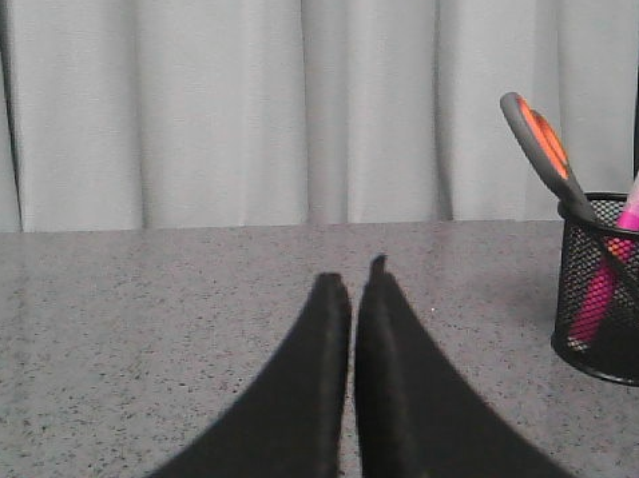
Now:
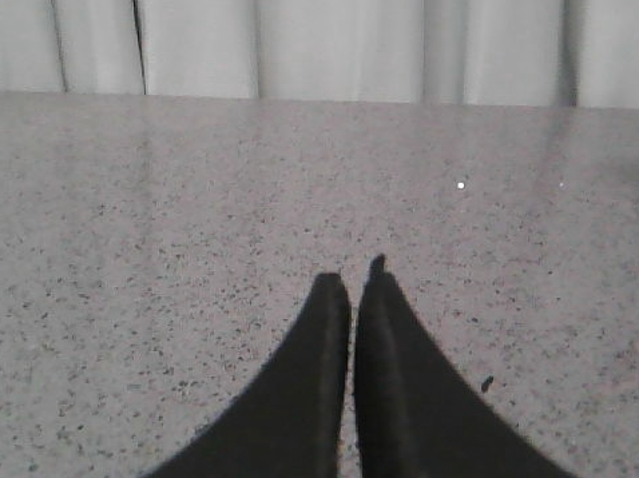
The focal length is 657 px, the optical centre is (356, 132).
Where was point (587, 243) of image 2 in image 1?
hidden
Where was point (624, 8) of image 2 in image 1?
[486, 130]
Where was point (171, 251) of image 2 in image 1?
[38, 422]
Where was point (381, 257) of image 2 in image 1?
hidden
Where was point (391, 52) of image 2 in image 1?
[275, 178]
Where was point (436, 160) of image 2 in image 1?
hidden
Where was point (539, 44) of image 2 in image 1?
[413, 164]
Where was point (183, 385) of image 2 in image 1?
out of view
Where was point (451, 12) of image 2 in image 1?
[331, 137]
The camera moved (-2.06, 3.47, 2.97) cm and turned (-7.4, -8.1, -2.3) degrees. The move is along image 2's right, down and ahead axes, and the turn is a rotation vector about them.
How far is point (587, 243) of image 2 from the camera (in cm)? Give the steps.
Match in image 1: hidden, so can't triangulate
Depth by eye ≈ 37.9 cm
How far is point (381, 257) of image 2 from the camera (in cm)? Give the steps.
Match in image 1: hidden, so can't triangulate
Depth by eye ≈ 33.8 cm
